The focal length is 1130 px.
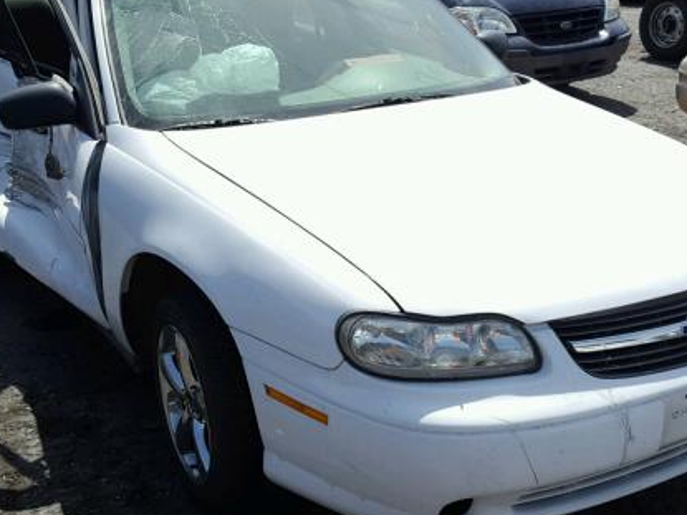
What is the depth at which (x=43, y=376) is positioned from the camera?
436 centimetres

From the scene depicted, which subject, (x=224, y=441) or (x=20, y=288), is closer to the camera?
(x=224, y=441)

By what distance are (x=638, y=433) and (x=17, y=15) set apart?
306 cm

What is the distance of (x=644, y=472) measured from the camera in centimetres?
288

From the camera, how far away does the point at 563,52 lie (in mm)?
8390

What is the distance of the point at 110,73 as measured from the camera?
3.74 m

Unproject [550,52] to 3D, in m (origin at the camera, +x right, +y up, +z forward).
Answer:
(1.53, 1.52, 8.34)

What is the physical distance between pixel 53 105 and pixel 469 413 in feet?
6.05

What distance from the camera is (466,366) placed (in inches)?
106

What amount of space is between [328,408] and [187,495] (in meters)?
0.96

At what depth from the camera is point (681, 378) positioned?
9.18ft

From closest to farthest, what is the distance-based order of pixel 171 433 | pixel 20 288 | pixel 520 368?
pixel 520 368 < pixel 171 433 < pixel 20 288

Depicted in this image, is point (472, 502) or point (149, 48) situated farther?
point (149, 48)

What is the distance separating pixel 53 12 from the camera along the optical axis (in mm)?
4109

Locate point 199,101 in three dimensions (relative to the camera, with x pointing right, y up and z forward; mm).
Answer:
(-472, 510, 3711)

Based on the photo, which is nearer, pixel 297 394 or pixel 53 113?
pixel 297 394

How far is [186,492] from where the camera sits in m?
3.48

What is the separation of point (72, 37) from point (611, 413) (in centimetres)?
228

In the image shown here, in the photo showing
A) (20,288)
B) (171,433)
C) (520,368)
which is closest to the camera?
(520,368)

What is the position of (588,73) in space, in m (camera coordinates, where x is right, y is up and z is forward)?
(1.88, 1.41, 8.67)

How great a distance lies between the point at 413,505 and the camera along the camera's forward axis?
2.69 metres

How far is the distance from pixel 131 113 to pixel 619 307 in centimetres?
173

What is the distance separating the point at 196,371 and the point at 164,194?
53 cm
